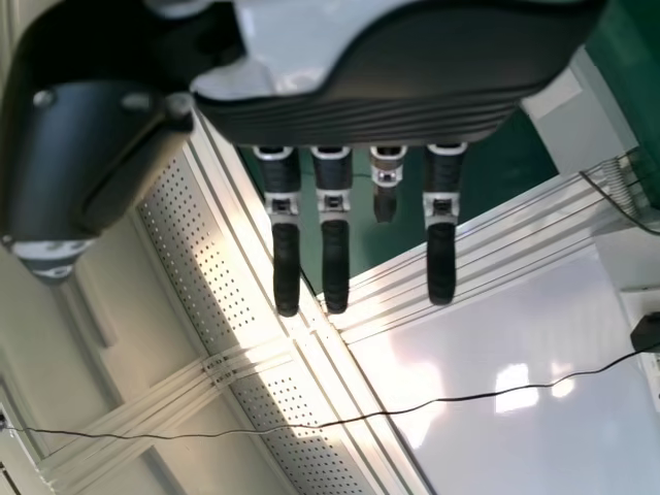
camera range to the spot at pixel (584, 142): 0.446m
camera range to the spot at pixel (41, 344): 0.598m
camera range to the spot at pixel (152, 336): 0.838m
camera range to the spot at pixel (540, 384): 0.612m
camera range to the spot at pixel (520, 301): 0.605m
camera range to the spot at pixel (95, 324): 0.721m
